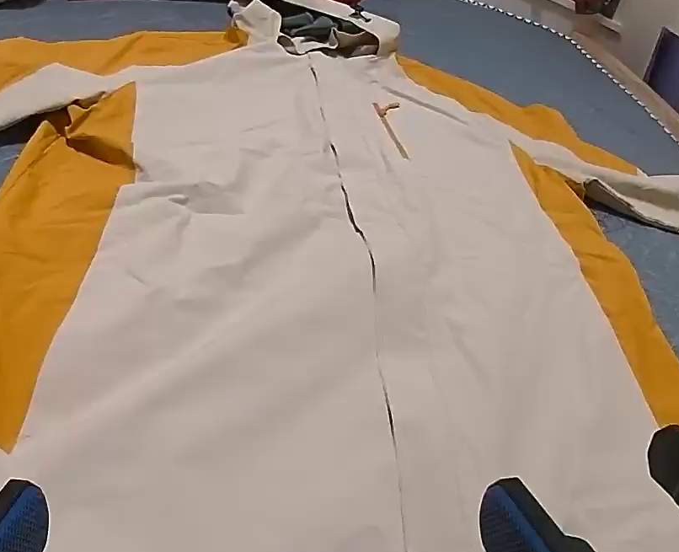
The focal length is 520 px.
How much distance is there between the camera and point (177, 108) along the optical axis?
0.499m

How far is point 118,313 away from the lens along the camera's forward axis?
0.306m

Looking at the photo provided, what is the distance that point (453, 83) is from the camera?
0.751 metres

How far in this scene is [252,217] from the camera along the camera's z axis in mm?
406

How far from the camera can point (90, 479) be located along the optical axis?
22.7 cm

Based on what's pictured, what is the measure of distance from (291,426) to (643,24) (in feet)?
5.804

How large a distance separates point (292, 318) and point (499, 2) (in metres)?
1.488

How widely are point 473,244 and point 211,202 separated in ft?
0.744

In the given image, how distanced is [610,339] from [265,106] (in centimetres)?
41.9

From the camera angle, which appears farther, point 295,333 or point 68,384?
point 295,333

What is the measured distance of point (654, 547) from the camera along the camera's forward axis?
10.41 inches

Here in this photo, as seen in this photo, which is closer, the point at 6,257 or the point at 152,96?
the point at 6,257

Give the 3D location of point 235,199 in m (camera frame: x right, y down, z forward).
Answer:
(-0.084, -0.064, 0.418)

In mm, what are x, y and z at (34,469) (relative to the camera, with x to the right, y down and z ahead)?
(-156, 99, 221)

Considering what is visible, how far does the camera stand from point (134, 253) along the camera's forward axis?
1.140 ft

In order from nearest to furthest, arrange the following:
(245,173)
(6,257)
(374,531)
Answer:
(374,531) → (6,257) → (245,173)

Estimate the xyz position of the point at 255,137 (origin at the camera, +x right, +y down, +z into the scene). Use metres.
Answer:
(-0.079, -0.137, 0.494)

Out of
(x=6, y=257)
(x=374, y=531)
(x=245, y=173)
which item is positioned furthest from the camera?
(x=245, y=173)

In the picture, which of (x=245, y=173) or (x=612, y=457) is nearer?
(x=612, y=457)

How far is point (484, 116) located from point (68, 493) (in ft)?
2.208

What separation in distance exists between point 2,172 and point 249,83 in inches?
11.86

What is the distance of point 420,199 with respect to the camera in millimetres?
481

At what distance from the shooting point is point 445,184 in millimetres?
515
